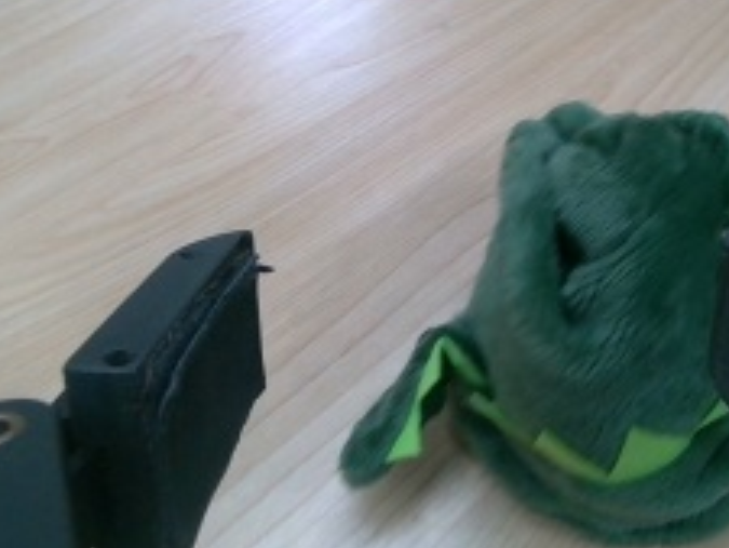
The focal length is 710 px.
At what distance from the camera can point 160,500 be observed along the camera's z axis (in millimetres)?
73

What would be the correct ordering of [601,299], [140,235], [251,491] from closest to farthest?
[601,299], [251,491], [140,235]

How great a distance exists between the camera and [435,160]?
28.1cm

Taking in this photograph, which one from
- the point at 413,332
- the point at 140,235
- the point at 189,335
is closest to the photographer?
the point at 189,335

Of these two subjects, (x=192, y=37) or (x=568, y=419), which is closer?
(x=568, y=419)

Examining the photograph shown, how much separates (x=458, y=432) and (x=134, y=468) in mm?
159

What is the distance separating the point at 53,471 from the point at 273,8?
313mm

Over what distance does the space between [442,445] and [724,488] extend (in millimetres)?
83

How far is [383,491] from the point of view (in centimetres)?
21.3

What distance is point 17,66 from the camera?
0.326 meters

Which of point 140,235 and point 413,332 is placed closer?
point 413,332

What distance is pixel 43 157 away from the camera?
11.62 inches

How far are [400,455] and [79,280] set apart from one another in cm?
14.2

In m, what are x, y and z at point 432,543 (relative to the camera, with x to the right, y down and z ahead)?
(0.020, 0.077, 0.204)

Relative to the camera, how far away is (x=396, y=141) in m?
0.287

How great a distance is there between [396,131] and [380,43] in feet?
0.184

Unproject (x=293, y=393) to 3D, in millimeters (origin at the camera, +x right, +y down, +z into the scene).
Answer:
(-22, 38, 232)

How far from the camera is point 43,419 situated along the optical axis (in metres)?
0.069

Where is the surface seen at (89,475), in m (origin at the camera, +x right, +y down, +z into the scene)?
(-0.027, 0.019, 0.071)

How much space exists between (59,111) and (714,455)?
11.15 inches

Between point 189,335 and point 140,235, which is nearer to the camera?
point 189,335

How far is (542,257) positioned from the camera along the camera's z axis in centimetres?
15.6

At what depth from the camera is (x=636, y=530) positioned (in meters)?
0.198
